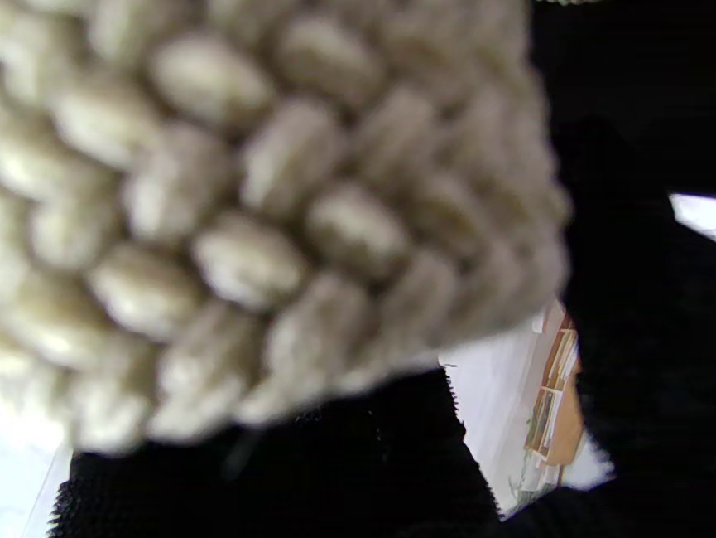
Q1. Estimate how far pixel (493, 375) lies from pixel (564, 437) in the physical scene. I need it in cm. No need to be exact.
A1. 33 centimeters

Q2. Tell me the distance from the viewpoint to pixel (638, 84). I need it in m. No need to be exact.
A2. 0.12 meters

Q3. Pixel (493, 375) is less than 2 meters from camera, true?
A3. yes

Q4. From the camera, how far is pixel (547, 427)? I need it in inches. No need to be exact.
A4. 35 inches

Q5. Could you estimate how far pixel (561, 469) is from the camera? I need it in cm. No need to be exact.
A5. 95 centimeters

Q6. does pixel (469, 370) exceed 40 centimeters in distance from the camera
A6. yes

